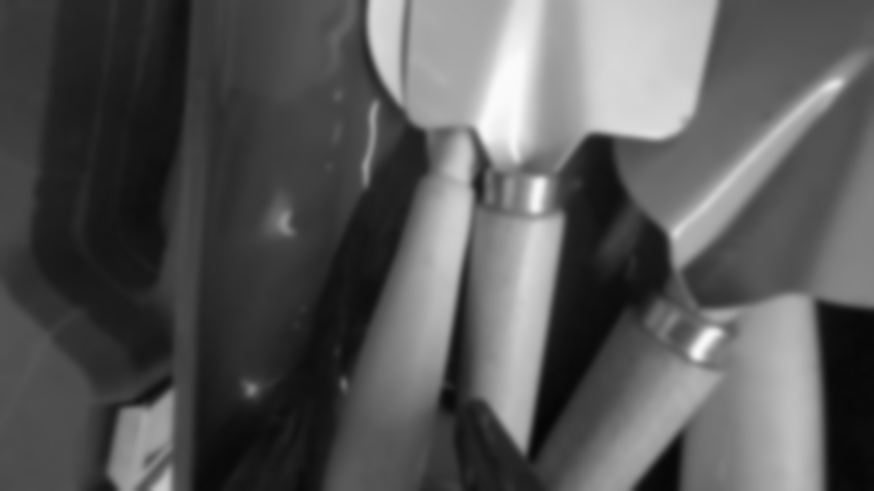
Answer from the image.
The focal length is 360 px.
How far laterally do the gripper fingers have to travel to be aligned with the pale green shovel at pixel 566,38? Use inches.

right by 1.7 in

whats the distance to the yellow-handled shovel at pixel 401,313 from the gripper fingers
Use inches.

approximately 1.3 in

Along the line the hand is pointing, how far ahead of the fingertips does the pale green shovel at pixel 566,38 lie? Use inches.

approximately 1.3 in

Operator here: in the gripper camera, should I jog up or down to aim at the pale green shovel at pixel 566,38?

up

